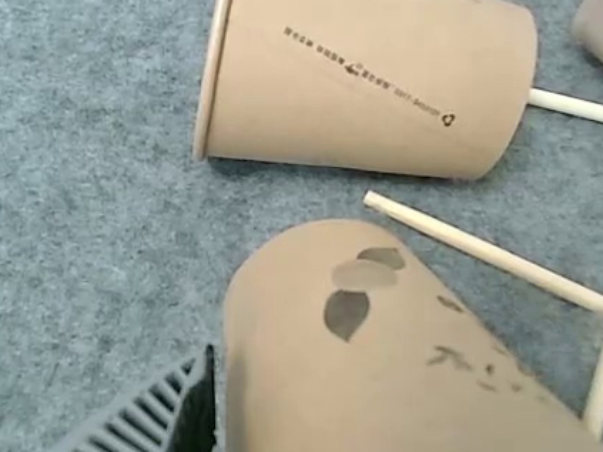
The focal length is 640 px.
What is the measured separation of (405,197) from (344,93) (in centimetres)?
5.6

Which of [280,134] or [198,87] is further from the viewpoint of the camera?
[198,87]

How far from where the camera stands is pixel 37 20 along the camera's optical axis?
246mm

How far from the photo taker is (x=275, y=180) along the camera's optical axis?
21.7cm

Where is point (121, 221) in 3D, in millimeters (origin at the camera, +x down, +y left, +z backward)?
(-1, 58, -204)

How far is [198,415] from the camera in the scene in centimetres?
11.2

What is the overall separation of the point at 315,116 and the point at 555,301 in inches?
3.72

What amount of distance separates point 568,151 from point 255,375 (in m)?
0.157

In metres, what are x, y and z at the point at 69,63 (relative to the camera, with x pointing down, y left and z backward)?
(-0.060, 0.086, -0.236)

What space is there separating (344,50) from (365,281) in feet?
0.218

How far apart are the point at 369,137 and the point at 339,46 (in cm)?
2.7

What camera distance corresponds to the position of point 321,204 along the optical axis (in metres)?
0.214

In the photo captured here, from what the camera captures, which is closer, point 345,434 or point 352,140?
point 345,434

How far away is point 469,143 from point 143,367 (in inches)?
4.43

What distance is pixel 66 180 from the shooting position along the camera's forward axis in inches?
8.28

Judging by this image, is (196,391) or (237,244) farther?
(237,244)

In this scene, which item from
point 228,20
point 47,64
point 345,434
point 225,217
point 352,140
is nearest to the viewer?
point 345,434

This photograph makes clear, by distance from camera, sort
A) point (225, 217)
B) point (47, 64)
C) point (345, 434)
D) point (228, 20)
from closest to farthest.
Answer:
point (345, 434)
point (228, 20)
point (225, 217)
point (47, 64)

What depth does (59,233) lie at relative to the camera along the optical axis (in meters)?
0.200

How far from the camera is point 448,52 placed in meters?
0.175

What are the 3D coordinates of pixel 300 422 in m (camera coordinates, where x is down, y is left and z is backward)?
(0.033, 0.000, -0.106)

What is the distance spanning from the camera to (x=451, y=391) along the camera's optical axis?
99 mm

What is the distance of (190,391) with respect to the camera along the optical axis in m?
0.108
